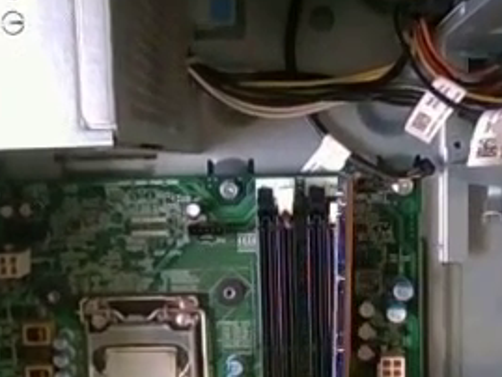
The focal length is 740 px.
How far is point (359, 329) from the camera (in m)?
0.30
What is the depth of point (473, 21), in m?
0.23
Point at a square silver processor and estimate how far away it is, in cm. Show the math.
Position in the image: (146, 340)
Edge pixels: (88, 376), (207, 369)
Span in the image = sqrt((207 - 88)^2 + (376 - 369)^2) = 119 px
Physical span: about 5.0 cm
Depth = focal length * physical span / span in the image = 740 * 5.0 / 119 = 31.1 cm
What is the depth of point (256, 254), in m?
0.31
